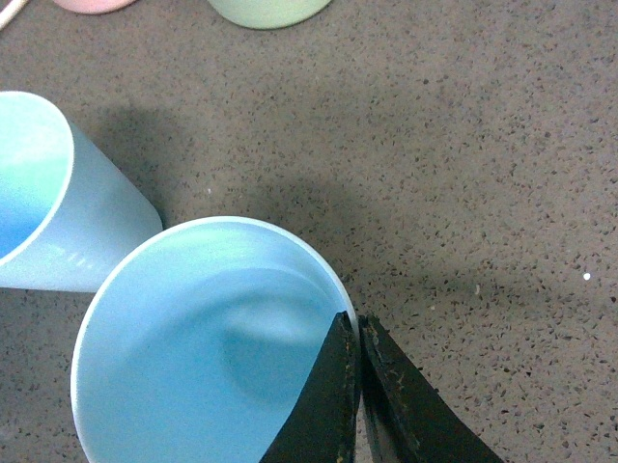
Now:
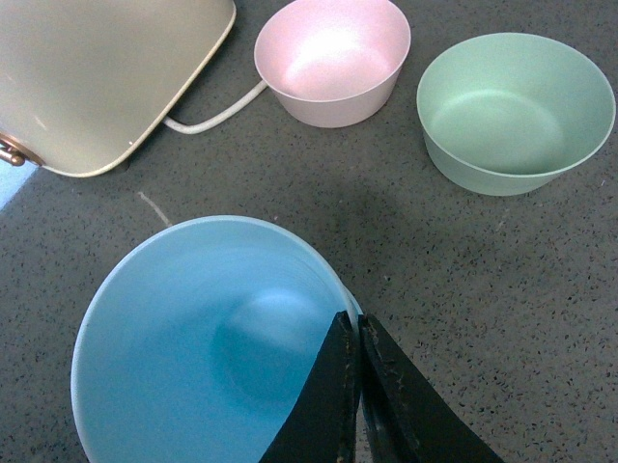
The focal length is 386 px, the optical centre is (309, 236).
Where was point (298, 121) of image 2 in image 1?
[76, 14]
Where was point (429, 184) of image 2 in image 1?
[218, 36]
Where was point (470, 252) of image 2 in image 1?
[268, 87]
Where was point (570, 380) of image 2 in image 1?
[380, 175]
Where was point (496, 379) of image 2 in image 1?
[310, 198]
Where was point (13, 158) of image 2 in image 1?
out of view
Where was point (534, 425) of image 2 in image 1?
[353, 228]
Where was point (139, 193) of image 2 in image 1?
out of view
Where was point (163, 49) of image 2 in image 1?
out of view
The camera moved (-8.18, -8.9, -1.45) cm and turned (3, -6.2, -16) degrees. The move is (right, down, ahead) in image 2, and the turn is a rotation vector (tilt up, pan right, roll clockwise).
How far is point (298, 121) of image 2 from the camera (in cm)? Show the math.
Same point in image 1: (76, 14)
Lens distortion: small
Corrected for the turn = (76, 14) rotated by (-3, 6.2, 16) degrees = (196, 4)
Shift in y = 4 − 121 = -117 px
Pixels from centre = 4 − 236 = -232 px
Depth = (focal length × move down − pixels from centre × move ahead) ÷ shift = (386 × (-8.9) − (-232) × (-1.45)) ÷ (-117) = (-3435.4 − 336.4) ÷ (-117) = -3771.8 ÷ (-117) = 32.2 cm
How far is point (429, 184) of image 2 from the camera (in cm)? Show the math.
Same point in image 1: (218, 36)
Lens distortion: small
Corrected for the turn = (218, 36) rotated by (-3, 6.2, 16) degrees = (316, 52)
Shift in y = 52 − 184 = -132 px
Pixels from centre = 52 − 236 = -184 px
Depth = (focal length × move down − pixels from centre × move ahead) ÷ shift = (386 × (-8.9) − (-184) × (-1.45)) ÷ (-132) = (-3435.4 − 266.8) ÷ (-132) = -3702.2 ÷ (-132) = 28.0 cm
